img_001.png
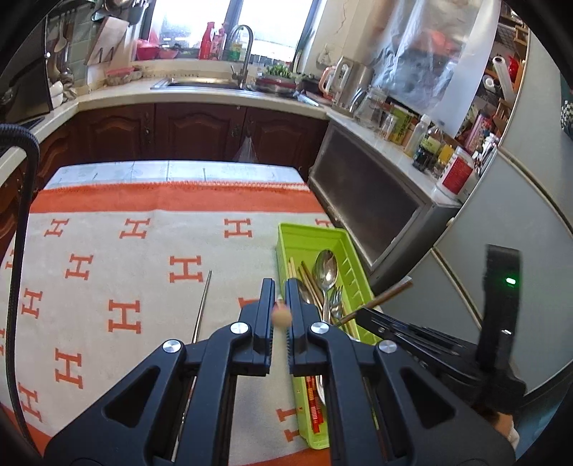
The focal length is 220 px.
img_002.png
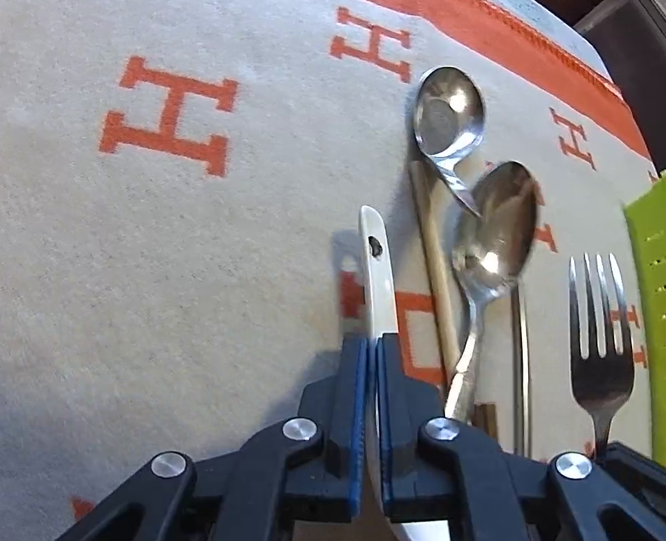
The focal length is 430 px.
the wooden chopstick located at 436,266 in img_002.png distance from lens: 15.4 centimetres
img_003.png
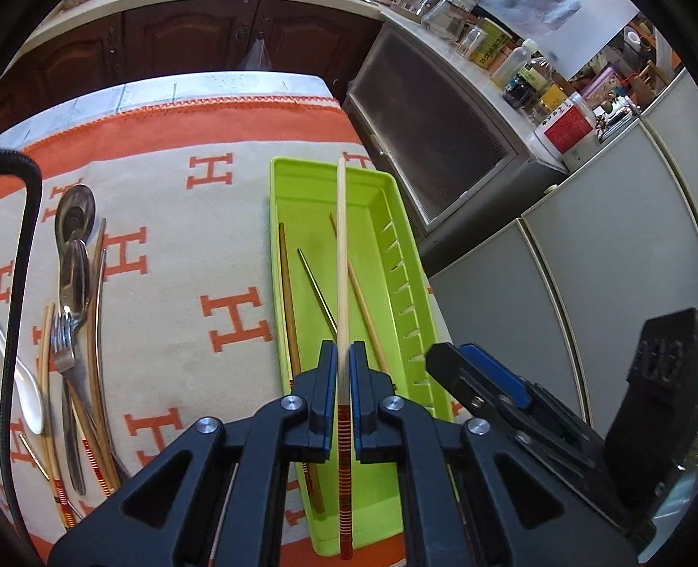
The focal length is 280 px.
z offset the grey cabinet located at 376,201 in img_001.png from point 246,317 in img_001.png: 61.3 centimetres
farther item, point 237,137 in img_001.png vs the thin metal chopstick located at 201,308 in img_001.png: point 237,137 in img_001.png
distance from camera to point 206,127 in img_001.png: 79.5 centimetres
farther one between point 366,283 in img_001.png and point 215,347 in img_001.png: point 366,283 in img_001.png
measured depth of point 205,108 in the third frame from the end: 73.9 centimetres
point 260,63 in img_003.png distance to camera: 57.5 centimetres
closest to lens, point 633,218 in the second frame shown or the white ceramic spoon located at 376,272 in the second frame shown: the white ceramic spoon located at 376,272 in the second frame shown
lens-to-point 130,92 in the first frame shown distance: 58.9 centimetres
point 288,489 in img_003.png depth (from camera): 15.9 centimetres
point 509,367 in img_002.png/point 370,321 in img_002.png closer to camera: point 370,321 in img_002.png
